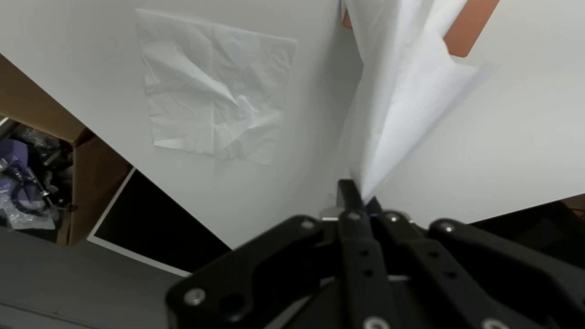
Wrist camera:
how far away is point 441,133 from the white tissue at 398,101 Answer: Around 15.9 in
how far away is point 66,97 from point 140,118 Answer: Around 4.4 in
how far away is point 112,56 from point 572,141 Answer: Around 26.4 in
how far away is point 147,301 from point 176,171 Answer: Around 33.3 in
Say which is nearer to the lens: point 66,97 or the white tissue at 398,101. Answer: The white tissue at 398,101
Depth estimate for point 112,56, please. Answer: Around 18.4 in
